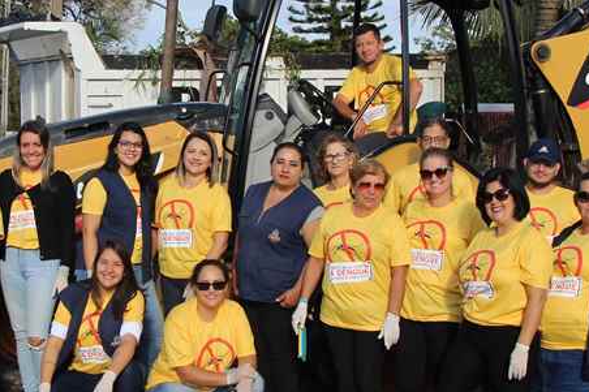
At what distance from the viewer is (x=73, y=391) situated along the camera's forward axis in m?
6.38

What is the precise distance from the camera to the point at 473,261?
18.5ft

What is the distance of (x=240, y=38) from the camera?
7444 mm

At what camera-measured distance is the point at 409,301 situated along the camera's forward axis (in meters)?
6.00

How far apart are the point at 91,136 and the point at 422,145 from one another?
254 cm

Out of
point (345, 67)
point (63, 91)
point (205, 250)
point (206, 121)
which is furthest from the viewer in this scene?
point (345, 67)

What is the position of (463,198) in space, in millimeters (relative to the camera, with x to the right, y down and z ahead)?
(882, 13, 6160)

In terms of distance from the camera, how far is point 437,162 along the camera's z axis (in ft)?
19.5

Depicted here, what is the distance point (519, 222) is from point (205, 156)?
5.90 ft

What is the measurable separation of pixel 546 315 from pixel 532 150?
2.97ft

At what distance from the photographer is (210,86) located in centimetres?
919

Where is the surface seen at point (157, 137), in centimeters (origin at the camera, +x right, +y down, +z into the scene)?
(-94, -40, 782)

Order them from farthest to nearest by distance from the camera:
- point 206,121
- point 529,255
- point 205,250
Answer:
point 206,121, point 205,250, point 529,255

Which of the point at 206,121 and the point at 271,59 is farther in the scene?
the point at 271,59

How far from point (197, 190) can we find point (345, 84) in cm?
166

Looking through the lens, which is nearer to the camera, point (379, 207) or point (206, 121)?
point (379, 207)

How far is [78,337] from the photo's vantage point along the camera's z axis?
20.8ft

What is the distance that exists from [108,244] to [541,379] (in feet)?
7.76

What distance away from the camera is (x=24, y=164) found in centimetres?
668

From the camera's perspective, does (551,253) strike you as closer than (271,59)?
Yes

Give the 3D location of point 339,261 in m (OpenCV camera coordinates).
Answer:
(0.23, 0.34, 6.03)

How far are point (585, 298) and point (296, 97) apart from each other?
9.61 ft

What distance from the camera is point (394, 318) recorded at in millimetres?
5932
